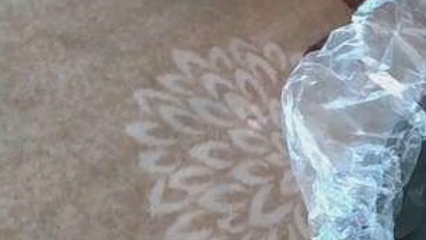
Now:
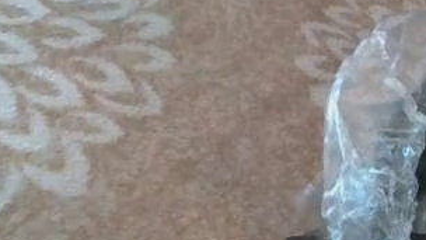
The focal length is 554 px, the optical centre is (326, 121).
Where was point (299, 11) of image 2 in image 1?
[132, 79]
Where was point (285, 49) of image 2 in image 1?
[116, 116]
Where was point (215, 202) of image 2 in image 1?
out of view
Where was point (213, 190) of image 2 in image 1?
out of view
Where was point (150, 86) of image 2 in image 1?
out of view
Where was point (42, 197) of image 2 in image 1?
out of view
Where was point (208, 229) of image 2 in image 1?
out of view
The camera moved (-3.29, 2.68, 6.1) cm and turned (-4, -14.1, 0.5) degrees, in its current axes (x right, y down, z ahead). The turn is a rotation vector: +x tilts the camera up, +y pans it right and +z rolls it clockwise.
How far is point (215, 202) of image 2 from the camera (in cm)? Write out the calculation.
Same point in image 1: out of view, so can't triangulate
Depth ≈ 46.3 cm
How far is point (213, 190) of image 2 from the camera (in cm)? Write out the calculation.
Same point in image 1: out of view, so can't triangulate
Depth ≈ 46.9 cm
